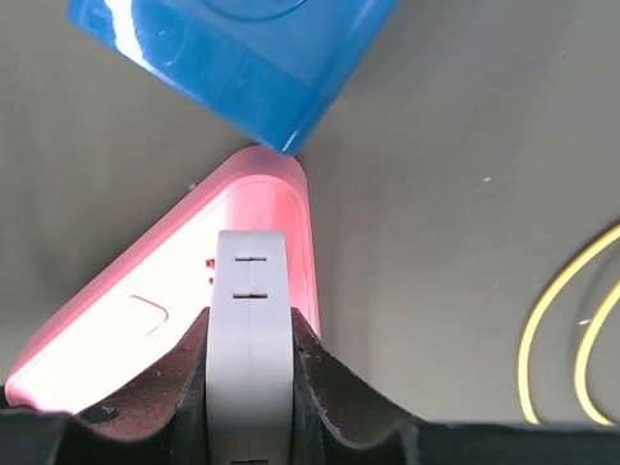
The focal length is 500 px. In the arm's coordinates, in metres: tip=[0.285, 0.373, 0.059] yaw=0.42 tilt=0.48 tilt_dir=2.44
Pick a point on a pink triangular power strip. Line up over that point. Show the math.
Pink triangular power strip: at (133, 312)
Spot straight below the gripper: (280, 254)
Gap right in the picture: about -0.041 m
Gap up in the picture: about -0.008 m
Picture right, in the arm's axes = (cos(yaw), sin(yaw)) = (cos(0.42), sin(0.42)) = (0.913, 0.408)
Picture up, in the arm's axes = (-sin(yaw), cos(yaw)) = (-0.408, 0.913)
Move = gap right * picture right + gap up * picture up = -0.041 * (0.913, 0.408) + (-0.008) * (-0.408, 0.913) = (-0.034, -0.024) m
Goal = tip + move = (0.285, 0.373) + (-0.034, -0.024) = (0.251, 0.349) m
Distance to move = sqrt((-0.034)^2 + (-0.024)^2) = 0.042 m
Lined up before the move (within 0.02 m)? 0.042 >= 0.02, so no
